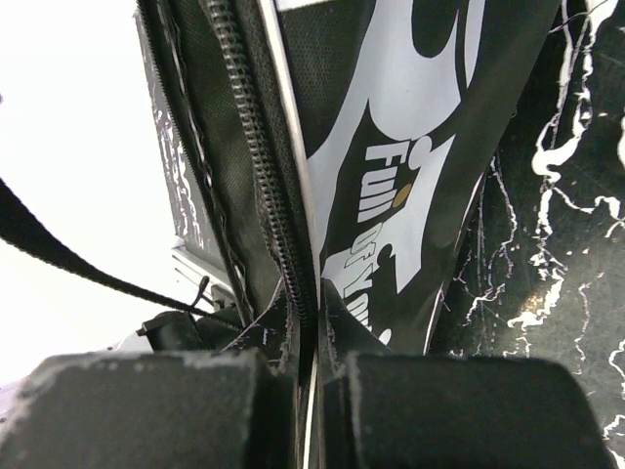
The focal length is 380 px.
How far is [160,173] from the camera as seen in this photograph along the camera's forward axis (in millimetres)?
741

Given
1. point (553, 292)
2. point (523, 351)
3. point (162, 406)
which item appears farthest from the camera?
point (523, 351)

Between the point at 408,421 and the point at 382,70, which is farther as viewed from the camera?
the point at 382,70

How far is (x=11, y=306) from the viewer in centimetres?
64.8

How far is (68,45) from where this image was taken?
2.039ft

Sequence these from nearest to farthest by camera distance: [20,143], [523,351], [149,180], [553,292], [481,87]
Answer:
[481,87] → [553,292] → [523,351] → [20,143] → [149,180]

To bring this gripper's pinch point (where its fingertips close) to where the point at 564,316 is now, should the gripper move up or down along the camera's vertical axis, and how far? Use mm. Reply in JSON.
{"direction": "down", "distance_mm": 26}

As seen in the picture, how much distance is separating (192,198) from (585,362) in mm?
574

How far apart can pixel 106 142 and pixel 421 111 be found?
69.4 centimetres

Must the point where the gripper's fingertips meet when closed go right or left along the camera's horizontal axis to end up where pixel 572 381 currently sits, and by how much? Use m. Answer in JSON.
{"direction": "right", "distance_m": 0.024}

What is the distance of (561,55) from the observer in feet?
0.632

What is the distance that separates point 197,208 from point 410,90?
550 millimetres

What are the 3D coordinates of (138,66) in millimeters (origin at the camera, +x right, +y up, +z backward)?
(-324, 312, -688)

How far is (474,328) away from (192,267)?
0.567 m

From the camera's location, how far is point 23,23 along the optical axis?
584 mm

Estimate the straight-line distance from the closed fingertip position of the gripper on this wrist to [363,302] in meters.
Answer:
0.038

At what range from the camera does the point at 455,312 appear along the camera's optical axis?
285 millimetres

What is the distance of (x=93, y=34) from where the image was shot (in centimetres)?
63.9

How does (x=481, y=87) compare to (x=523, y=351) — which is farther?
(x=523, y=351)

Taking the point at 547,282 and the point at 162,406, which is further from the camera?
the point at 547,282

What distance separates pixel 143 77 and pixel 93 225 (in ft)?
0.933

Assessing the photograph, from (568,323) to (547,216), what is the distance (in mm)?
65

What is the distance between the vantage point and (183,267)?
2.524ft

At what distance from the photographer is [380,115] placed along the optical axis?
12.4 centimetres

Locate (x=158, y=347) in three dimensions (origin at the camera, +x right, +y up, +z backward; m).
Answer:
(-0.197, -0.135, -0.474)

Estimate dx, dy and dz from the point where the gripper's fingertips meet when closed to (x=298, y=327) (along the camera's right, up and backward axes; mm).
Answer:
(-3, -4, 49)

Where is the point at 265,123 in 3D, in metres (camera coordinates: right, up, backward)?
(-0.011, 0.025, -0.082)
